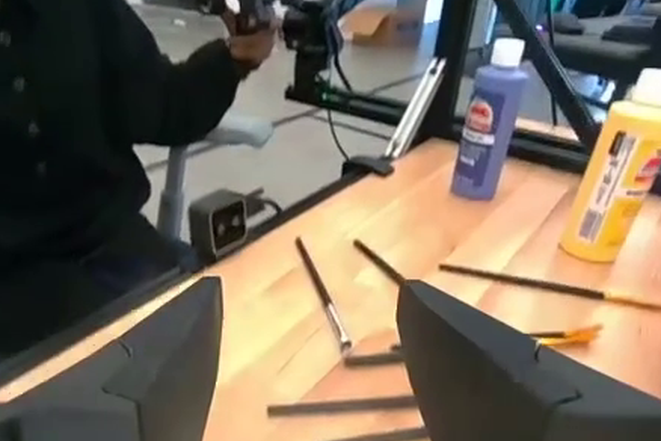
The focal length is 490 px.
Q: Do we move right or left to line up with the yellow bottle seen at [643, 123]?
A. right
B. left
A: A.
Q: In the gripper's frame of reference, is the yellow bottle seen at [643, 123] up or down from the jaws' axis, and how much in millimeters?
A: 13 mm up.
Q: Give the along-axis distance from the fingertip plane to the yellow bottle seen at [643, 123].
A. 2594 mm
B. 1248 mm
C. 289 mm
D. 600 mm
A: C.
